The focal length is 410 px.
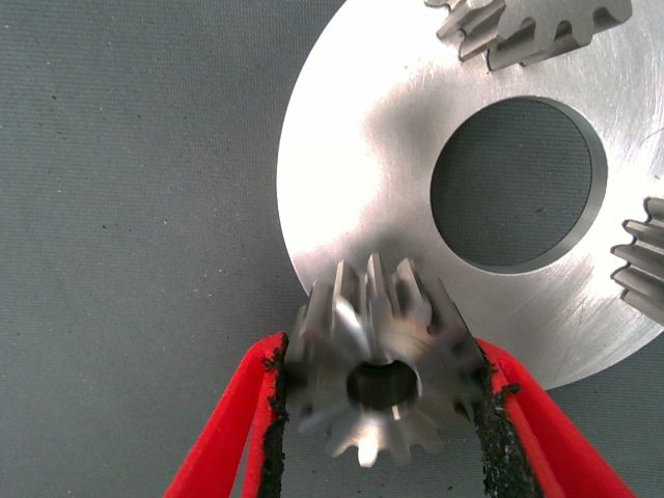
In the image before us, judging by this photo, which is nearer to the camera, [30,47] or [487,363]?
[487,363]

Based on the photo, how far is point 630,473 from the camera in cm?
15.2

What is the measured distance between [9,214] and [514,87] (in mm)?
150

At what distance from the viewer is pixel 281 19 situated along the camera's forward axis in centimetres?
10.5

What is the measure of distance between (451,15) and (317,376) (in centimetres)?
9.1

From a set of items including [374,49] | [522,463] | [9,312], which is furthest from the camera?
[9,312]

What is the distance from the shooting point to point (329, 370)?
8.1cm

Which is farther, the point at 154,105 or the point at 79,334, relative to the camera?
the point at 79,334

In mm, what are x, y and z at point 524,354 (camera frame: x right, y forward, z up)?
(60, 130, -33)

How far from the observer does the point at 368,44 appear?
10.3cm

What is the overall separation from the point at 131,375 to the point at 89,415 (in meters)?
0.024

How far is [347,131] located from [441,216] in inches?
1.49

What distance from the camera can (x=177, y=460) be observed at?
14.8cm

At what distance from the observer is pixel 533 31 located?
8.5cm

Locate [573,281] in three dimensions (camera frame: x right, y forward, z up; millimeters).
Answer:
(72, 122, -9)

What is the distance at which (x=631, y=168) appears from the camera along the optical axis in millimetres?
112

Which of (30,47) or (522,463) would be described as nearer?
(522,463)

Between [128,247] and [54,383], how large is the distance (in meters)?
0.059

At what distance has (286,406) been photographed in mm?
85

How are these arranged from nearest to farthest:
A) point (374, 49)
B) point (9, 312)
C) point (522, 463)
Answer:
point (522, 463) → point (374, 49) → point (9, 312)

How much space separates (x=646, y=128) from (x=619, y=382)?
0.282 ft

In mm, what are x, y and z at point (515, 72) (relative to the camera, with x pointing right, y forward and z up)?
(46, 105, 48)

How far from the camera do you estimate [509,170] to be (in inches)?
4.63
